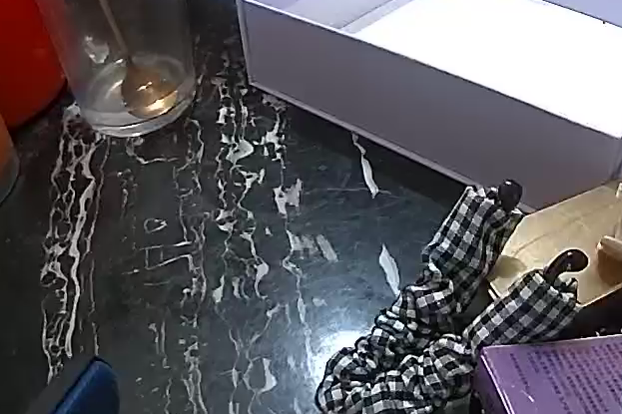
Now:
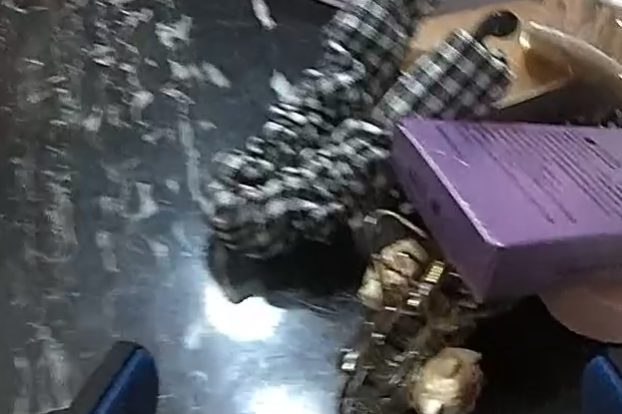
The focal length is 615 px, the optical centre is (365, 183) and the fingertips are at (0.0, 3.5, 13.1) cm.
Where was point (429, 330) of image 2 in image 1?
out of view
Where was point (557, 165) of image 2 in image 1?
[609, 388]
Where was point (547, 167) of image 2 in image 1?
[599, 392]
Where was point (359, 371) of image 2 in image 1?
out of view
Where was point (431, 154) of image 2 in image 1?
[503, 387]
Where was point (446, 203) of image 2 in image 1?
out of view
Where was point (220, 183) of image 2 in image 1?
[331, 378]
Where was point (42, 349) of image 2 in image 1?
out of view
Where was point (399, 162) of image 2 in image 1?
[480, 384]
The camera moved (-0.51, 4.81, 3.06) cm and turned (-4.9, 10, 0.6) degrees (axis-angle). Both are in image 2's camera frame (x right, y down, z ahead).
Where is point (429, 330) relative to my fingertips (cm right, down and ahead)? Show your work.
In image 1: out of view, so can't triangulate
Depth by eye ≈ 13.4 cm
Right of the camera = (x - centre x) * depth / focal length = (429 - 365) * 13.4 / 615 = 1.4 cm
Down from the camera = (y - centre y) * depth / focal length = (330 - 183) * 13.4 / 615 = 3.2 cm
Offset = (right, down, depth) - fingertips = (1.4, 3.2, 13.4) - (0.0, 3.5, 13.1) = (1.4, -0.3, 0.3) cm
Would closing now pinch that exact spot? yes
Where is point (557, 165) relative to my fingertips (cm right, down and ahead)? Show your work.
In image 1: (609, 388)
Lens distortion: too large to triangulate
Depth by eye ≈ 14.4 cm
Right of the camera ≈ 4.7 cm
Down from the camera ≈ -0.5 cm
Offset = (right, down, depth) - fingertips = (4.7, -0.5, 14.4) - (0.0, 3.5, 13.1) = (4.7, -4.0, 1.3) cm
Would closing now pinch that exact spot? no
